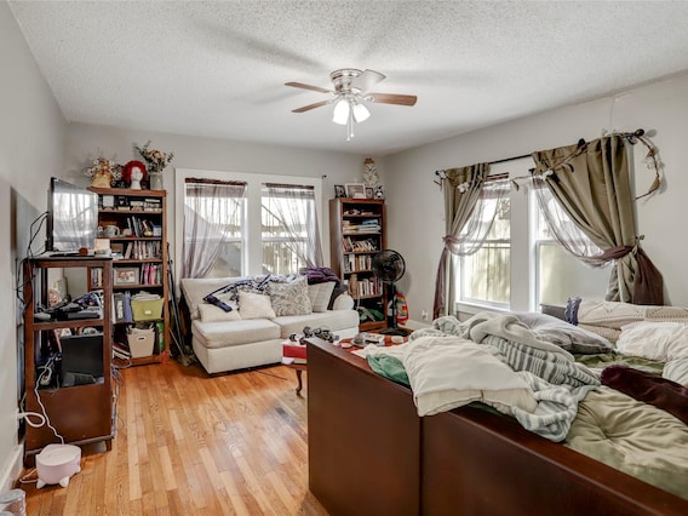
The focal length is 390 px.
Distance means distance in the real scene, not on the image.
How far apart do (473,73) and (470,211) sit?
1823 mm

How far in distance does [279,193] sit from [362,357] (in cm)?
360

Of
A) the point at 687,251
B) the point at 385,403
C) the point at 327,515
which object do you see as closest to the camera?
the point at 385,403

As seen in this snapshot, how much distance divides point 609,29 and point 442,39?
36.2 inches

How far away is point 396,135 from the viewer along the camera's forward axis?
14.8 feet

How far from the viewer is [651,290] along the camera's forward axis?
2.98m

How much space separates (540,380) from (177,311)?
3931 mm

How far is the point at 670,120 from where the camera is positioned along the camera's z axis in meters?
2.92

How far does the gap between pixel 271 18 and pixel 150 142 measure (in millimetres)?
2708

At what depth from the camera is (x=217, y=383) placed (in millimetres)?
3405

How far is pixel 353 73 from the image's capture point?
2.68 metres

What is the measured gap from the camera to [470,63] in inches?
104

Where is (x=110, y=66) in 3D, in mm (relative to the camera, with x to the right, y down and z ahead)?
(-1568, -1290, 2589)

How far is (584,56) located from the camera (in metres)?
2.56

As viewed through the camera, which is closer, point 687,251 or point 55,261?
point 55,261

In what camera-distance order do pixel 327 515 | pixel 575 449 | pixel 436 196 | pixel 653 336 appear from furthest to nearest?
pixel 436 196, pixel 653 336, pixel 327 515, pixel 575 449

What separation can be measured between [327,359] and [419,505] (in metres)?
0.66

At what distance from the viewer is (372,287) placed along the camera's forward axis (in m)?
5.38

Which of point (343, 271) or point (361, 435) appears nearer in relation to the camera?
point (361, 435)

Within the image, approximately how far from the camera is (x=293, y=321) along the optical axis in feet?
13.2

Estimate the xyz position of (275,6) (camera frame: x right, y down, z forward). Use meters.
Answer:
(-0.35, -1.27, 1.97)

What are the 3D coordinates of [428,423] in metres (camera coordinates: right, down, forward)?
(0.25, 0.50, 1.19)

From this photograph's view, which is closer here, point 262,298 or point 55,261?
point 55,261
